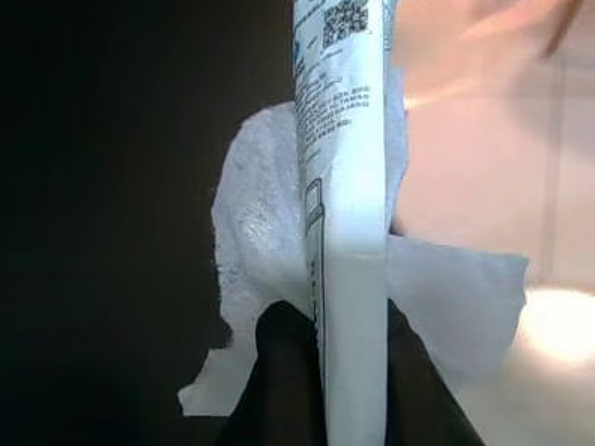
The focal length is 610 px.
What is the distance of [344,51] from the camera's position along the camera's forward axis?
0.313 feet

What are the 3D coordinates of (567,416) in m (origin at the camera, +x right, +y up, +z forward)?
(0.365, -0.263, 0.833)

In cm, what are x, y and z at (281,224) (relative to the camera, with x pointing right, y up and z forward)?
(-0.3, 0.0, 11.6)

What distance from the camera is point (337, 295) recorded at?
0.247 ft

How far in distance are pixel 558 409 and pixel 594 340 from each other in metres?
0.117

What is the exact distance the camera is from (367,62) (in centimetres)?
9.4

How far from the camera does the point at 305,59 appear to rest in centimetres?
10.0

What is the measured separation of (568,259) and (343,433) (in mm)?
992

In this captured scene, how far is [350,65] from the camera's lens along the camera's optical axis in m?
0.094

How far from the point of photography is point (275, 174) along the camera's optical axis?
0.391ft

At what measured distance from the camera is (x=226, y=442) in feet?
0.231

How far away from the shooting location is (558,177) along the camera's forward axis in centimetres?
109.0

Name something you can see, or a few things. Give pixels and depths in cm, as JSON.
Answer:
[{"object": "flat white printed wrapper", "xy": [346, 167], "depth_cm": 8.6}]

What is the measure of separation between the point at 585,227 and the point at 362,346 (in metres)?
1.040
